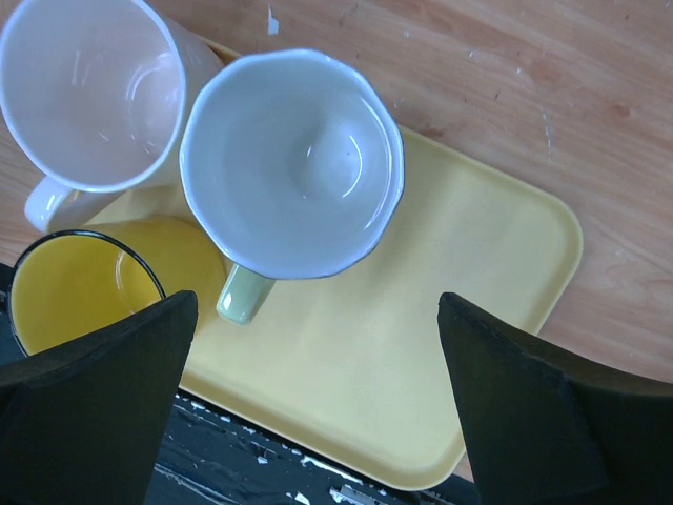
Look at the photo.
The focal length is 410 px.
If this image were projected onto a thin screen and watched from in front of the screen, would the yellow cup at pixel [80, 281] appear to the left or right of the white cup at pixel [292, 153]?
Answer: left
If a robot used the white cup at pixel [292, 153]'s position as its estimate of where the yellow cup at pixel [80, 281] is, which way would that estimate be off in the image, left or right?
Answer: right
